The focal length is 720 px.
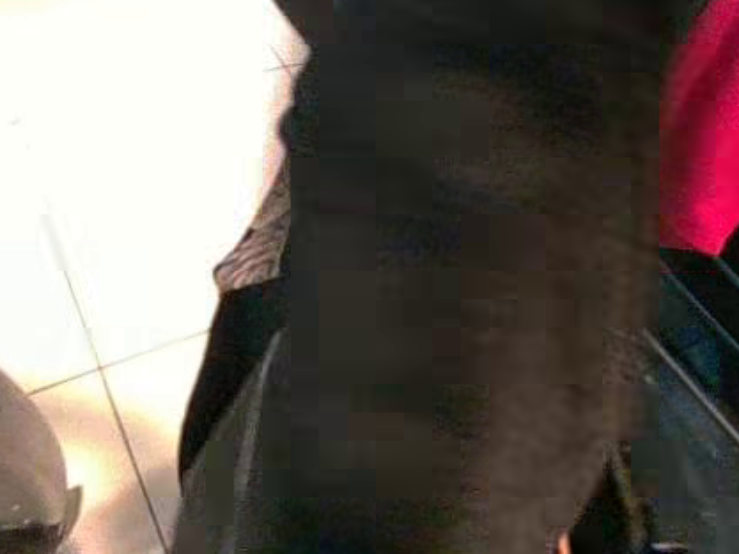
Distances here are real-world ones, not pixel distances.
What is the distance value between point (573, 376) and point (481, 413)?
0.01m

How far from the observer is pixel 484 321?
0.06 meters

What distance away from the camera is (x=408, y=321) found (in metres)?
0.06

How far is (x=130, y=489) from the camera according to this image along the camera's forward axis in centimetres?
82.1

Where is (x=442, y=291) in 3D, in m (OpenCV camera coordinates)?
(0.007, 0.001, 0.068)

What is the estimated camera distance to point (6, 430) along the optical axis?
1.507 ft

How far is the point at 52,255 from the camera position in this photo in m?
1.00

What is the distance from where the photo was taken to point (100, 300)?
973mm

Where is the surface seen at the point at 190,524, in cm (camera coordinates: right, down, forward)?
(-1.6, 2.3, 6.8)

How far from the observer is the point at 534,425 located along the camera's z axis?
0.06 metres

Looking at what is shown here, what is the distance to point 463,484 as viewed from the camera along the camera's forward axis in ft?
0.21

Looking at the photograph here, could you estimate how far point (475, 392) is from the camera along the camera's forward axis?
0.06 meters

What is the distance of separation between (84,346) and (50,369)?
1.91 inches

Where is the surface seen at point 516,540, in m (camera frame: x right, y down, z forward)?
(0.013, 0.024, 0.066)
